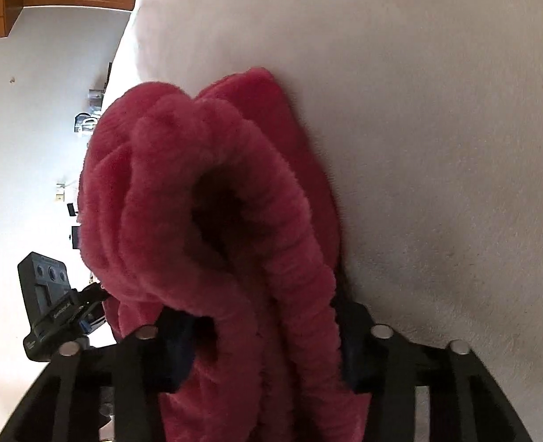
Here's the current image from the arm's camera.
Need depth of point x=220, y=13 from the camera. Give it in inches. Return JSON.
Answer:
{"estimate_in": 4.9}
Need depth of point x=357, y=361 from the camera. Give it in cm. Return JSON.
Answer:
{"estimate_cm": 7.4}
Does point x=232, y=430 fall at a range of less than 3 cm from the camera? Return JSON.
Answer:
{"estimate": false}
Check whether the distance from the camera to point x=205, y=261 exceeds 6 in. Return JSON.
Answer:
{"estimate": false}
